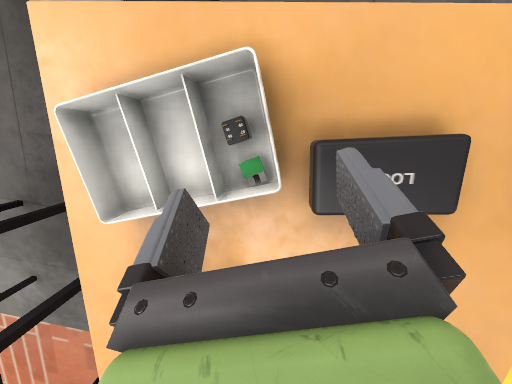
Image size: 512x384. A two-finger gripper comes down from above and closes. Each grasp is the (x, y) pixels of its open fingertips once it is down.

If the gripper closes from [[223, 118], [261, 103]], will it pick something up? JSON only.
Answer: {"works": false, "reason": "blocked"}

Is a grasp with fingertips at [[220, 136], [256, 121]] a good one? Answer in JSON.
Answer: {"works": true}

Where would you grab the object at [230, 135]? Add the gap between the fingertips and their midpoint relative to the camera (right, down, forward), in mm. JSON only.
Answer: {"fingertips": [[220, 137], [258, 125]], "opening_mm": 50, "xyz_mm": [-21, -76, 258]}

